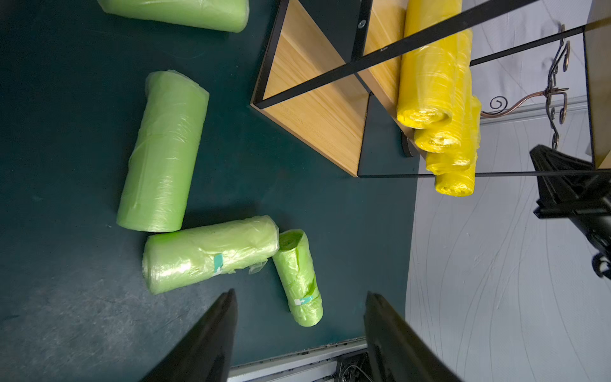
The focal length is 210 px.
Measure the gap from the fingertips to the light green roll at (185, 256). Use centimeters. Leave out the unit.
15.4
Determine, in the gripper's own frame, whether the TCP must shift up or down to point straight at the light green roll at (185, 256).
down
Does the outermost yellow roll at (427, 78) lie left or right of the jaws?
right
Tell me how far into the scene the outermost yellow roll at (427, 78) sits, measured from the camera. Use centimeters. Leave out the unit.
20.0
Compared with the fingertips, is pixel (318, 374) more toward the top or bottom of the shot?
bottom
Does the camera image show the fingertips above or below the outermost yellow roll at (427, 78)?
below
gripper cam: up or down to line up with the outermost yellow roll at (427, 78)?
up
